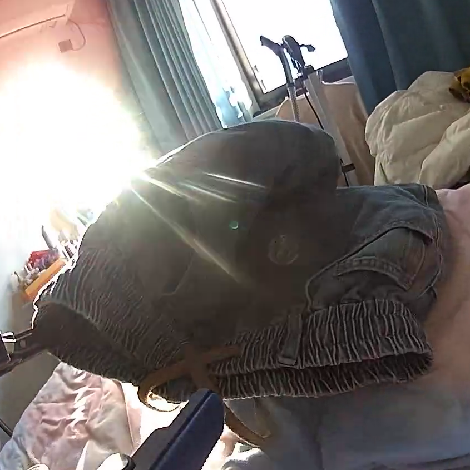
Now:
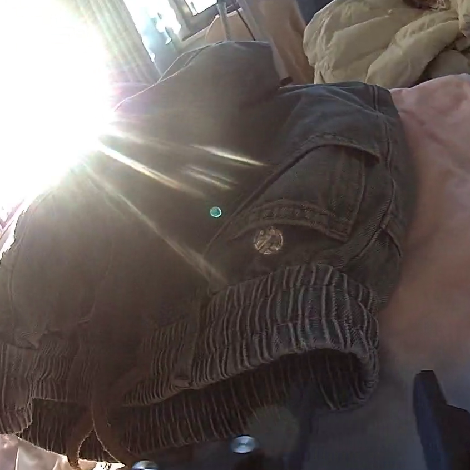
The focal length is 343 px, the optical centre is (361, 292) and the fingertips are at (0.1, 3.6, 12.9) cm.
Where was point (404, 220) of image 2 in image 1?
[442, 285]
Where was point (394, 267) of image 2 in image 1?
[432, 314]
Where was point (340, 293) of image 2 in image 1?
[411, 321]
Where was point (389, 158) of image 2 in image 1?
[438, 240]
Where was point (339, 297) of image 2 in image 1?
[412, 323]
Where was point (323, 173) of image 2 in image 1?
[400, 244]
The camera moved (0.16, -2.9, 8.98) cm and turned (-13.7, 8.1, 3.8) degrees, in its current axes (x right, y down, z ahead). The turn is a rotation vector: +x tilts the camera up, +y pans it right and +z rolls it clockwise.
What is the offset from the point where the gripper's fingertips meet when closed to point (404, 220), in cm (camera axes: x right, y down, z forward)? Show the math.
In image 1: (442, 285)
Lens distortion: too large to triangulate
Depth by eye ≈ 18.9 cm
Right of the camera = (x − centre x) × depth / focal length = (404 − 361) × 18.9 / 343 = 2.4 cm
Down from the camera = (y − centre y) × depth / focal length = (220 − 292) × 18.9 / 343 = -4.0 cm
From the fingertips = (right, down, depth) − fingertips = (2.4, -4.0, 18.9) − (0.1, 3.6, 12.9) = (2.3, -7.6, 6.0) cm
Is that point where the fingertips would close? no
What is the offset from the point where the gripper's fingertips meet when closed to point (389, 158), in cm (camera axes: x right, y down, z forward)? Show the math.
In image 1: (438, 240)
Lens distortion: small
Corrected for the turn = (438, 240) rotated by (13.7, -8.1, -3.8) degrees = (385, 150)
Disparity in y = 150 − 158 = -8 px, too small to triangulate
Depth by eye ≈ 19.1 cm
Right of the camera ≈ 1.7 cm
Down from the camera ≈ -7.9 cm
From the fingertips = (right, down, depth) − fingertips = (1.7, -7.9, 19.1) − (0.1, 3.6, 12.9) = (1.6, -11.5, 6.2) cm
Is that point where the fingertips would close? no
